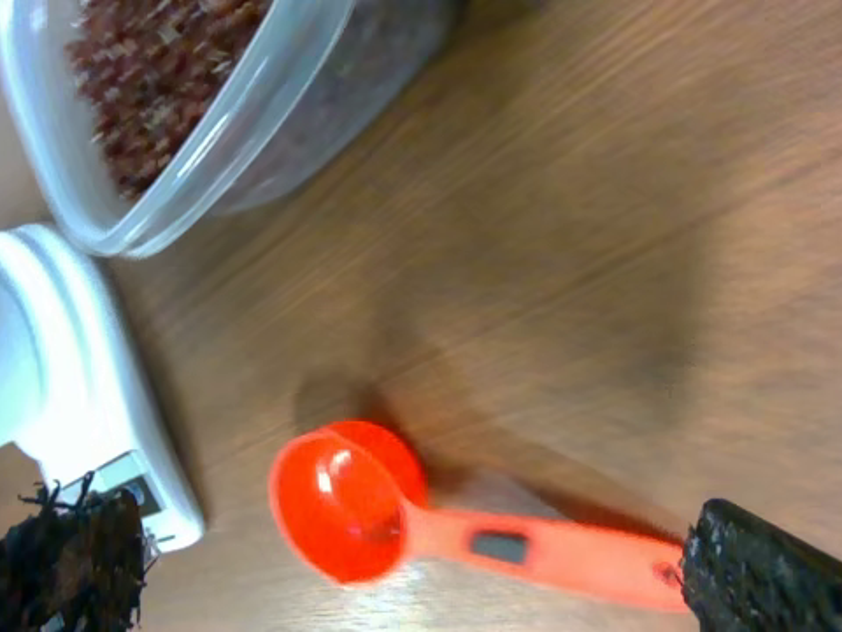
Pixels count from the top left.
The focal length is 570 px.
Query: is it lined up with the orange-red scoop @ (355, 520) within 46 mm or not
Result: no
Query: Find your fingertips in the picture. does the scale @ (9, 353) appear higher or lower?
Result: The scale @ (9, 353) is higher in the picture.
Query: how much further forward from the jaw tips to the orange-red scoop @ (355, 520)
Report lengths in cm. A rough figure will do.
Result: Something like 10 cm.
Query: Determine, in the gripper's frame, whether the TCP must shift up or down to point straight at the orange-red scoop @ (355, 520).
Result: The gripper should go down.
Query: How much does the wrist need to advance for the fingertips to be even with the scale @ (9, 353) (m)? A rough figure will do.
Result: Still 0.20 m.
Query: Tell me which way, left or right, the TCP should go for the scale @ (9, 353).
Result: Looks like left.
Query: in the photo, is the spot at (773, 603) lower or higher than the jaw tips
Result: In the photo, the spot at (773, 603) appears lower than the jaw tips.
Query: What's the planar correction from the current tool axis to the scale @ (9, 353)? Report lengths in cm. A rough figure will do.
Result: The gripper should go 23 cm to the left and 8 cm down.
